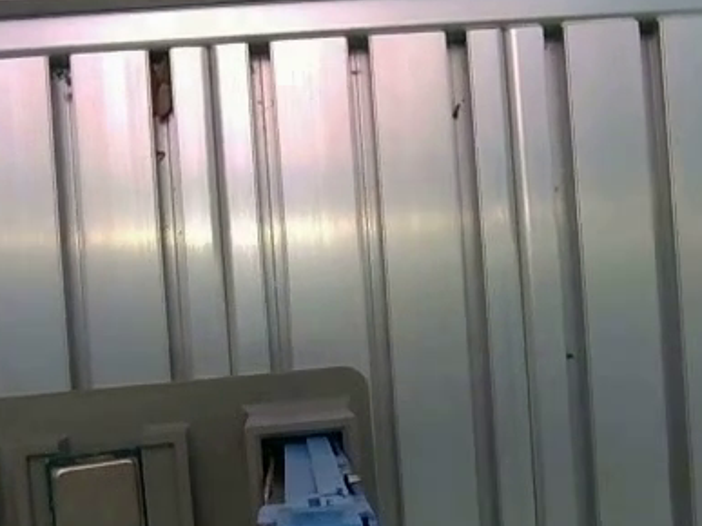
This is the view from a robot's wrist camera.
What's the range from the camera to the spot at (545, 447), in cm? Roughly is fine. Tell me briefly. The range from the camera to the spot at (545, 447) is 29 cm.
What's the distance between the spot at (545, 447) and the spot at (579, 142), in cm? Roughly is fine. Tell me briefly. The spot at (545, 447) and the spot at (579, 142) sit about 13 cm from each other.
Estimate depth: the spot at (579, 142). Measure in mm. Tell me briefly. The spot at (579, 142) has a depth from the camera of 306 mm.
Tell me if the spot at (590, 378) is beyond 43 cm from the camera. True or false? false
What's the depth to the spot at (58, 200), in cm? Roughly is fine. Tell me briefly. The estimated depth of the spot at (58, 200) from the camera is 28 cm.
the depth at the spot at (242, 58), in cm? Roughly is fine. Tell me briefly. The estimated depth of the spot at (242, 58) from the camera is 29 cm.
